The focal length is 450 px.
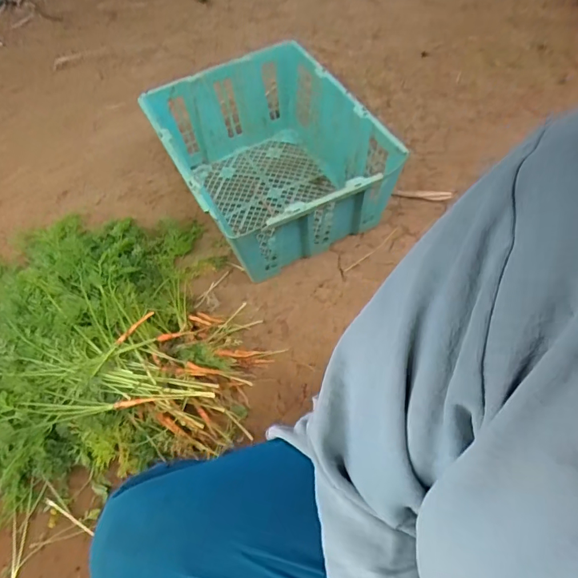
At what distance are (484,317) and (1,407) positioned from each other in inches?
32.86

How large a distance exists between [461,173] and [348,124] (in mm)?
296

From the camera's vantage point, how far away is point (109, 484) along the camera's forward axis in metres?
0.737

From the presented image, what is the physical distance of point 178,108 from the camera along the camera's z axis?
3.392ft

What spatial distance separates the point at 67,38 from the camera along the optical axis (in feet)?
4.813

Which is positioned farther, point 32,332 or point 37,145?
point 37,145

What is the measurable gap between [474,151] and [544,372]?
1.069 metres

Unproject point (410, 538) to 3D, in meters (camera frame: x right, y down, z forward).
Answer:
(0.081, 0.167, 0.302)

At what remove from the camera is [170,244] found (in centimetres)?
97.9

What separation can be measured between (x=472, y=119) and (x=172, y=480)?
3.649 feet

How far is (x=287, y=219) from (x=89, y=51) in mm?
1112

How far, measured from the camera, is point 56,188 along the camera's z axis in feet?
3.785

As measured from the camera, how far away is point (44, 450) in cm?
73.8

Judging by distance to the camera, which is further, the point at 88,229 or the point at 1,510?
the point at 88,229

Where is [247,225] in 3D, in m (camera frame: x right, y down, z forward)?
(-0.095, -0.145, 1.023)

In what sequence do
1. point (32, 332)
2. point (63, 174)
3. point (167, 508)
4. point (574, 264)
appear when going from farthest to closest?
point (63, 174)
point (32, 332)
point (167, 508)
point (574, 264)

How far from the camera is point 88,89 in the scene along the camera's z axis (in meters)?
1.367

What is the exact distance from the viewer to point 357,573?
0.298 meters

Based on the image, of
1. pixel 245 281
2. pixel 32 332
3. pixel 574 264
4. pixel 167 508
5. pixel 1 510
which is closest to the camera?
pixel 574 264

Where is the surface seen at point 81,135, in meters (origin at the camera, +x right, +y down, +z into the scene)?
(-0.582, -0.431, 1.266)

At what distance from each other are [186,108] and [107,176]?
28.2 centimetres

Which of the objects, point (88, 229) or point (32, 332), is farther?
point (88, 229)

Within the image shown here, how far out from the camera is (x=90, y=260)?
0.918m
